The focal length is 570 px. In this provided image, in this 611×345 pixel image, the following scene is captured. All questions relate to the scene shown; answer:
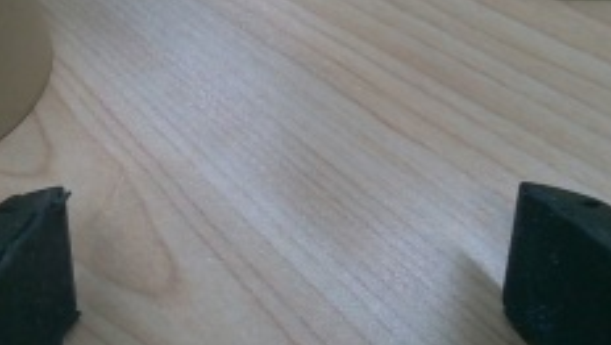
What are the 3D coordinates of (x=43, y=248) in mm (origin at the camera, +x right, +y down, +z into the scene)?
(-36, 11, 75)

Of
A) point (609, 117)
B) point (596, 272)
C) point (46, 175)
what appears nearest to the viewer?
point (596, 272)

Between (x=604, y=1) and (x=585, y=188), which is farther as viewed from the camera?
(x=604, y=1)

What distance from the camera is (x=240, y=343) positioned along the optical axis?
98 mm

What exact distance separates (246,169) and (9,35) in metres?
0.051

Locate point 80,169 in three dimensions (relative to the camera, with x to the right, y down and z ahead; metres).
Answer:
(-0.045, -0.001, 0.111)

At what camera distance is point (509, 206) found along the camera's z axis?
0.117 meters

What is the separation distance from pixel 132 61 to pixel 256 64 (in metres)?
0.028

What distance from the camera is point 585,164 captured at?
0.405ft

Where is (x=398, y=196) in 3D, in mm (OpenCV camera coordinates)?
(18, 5, 115)

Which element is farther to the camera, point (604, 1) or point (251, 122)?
point (604, 1)

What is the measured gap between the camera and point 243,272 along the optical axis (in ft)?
0.342

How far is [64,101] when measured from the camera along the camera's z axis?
0.391 ft

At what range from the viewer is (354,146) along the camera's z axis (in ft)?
0.395

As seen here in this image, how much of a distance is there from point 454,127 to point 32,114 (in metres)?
0.090

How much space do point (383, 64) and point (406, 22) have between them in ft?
0.048

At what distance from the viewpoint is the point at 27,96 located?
114 millimetres

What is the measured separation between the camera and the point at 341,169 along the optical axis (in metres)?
0.117

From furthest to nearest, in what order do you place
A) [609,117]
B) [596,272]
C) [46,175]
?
[609,117] > [46,175] > [596,272]

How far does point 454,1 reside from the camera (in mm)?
144

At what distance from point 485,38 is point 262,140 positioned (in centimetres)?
6.0

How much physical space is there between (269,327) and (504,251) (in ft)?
0.153

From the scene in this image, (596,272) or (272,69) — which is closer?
(596,272)
